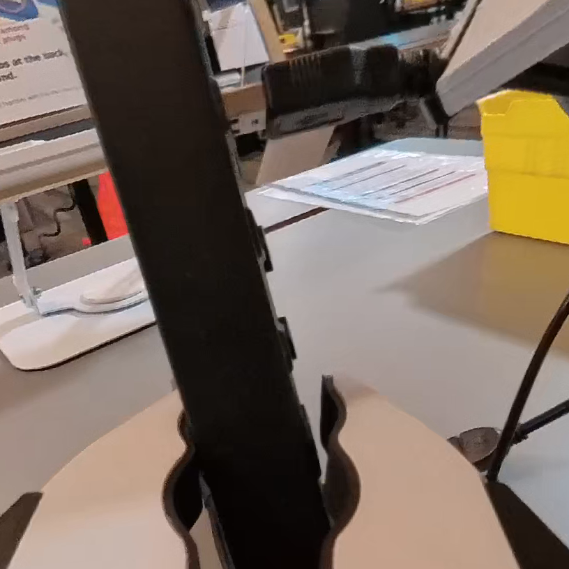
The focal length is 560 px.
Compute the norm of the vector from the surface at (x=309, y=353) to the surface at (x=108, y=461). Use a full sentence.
The distance from the surface at (x=309, y=353) to the surface at (x=108, y=461) is 28.7 cm.
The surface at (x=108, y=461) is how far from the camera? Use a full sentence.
The z-distance from the camera to the surface at (x=108, y=461) is 9.5 cm.
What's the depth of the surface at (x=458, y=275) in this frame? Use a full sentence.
Along the camera's viewing axis, the surface at (x=458, y=275) is 45.3 cm out.
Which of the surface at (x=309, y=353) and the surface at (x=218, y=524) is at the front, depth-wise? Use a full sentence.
Between the surface at (x=309, y=353) and the surface at (x=218, y=524), the one that comes first in depth is the surface at (x=218, y=524).
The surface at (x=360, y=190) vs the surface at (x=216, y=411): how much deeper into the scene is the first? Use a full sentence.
The depth of the surface at (x=360, y=190) minus the depth of the surface at (x=216, y=411) comes out to 61.7 cm.
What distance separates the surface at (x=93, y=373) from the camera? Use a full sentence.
The distance from the camera to the surface at (x=93, y=373) is 39.7 cm.
